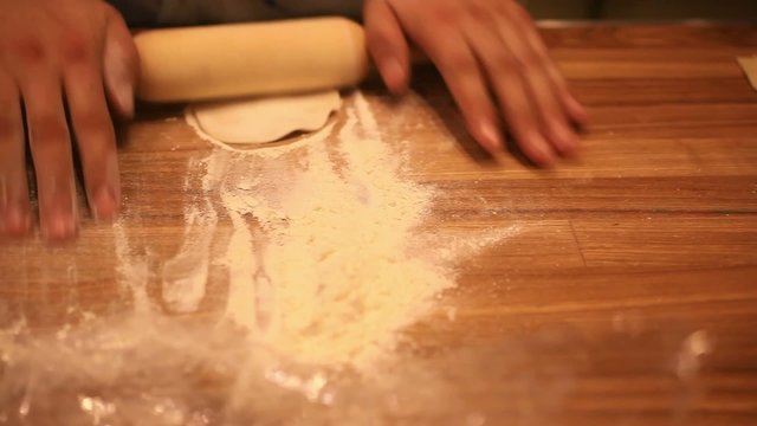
Q: Which has the lower depth value, the point at 345,88 or the point at 360,238? Answer in a sentence.
A: The point at 360,238 is in front.
Q: is the dough at pixel 265,116 closer than 200 mm to the camera
A: No
Q: What's the depth of the point at 473,10 in this frame? [mm] Answer in a sentence.
A: It's roughly 573 mm from the lens.
Q: The rolling pin at pixel 251,58 — depth? [mm] Tell me briefly.
A: Roughly 546 mm.
